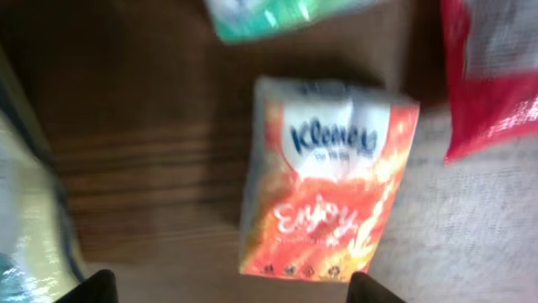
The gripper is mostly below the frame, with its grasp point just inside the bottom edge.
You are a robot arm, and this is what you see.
Question: Fingertips to the red bag near <512, 1>: how far (mm)? Reply in plain English.
Answer: Measured at the fingertips, my distance to the red bag near <512, 1> is 113 millimetres.

